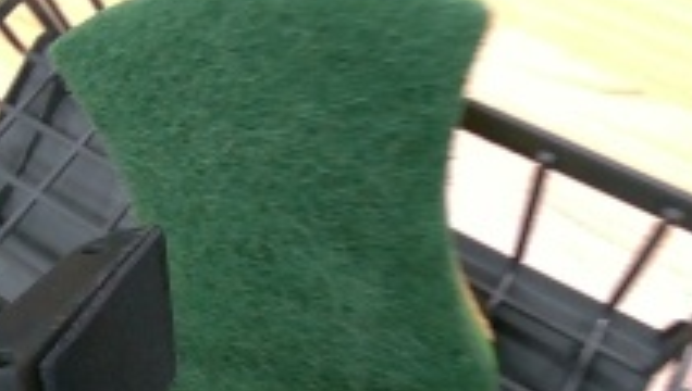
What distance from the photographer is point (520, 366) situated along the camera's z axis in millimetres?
189

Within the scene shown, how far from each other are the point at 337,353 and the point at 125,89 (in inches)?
2.60

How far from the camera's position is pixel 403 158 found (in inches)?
5.08

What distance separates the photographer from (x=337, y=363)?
0.483 ft

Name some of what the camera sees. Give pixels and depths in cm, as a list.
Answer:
- sponge (295,242): 13.7 cm

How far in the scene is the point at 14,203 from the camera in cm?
24.5

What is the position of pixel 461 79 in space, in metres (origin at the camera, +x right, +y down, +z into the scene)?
(0.020, -0.020, 0.125)

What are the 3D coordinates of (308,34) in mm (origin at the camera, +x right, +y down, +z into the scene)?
(-6, -27, 124)

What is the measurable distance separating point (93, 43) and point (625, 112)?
20.1 centimetres

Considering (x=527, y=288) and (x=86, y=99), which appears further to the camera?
(x=527, y=288)

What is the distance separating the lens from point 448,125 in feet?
0.416

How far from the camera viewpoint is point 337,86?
0.126m

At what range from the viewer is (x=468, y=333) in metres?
0.144

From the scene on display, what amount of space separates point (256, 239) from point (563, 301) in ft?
0.324

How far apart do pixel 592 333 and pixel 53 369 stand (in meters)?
0.154

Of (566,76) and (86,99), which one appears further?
(566,76)

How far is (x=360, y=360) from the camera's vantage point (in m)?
0.147

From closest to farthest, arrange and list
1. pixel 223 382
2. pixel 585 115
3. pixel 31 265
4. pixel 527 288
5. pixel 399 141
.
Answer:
pixel 399 141 < pixel 223 382 < pixel 527 288 < pixel 31 265 < pixel 585 115
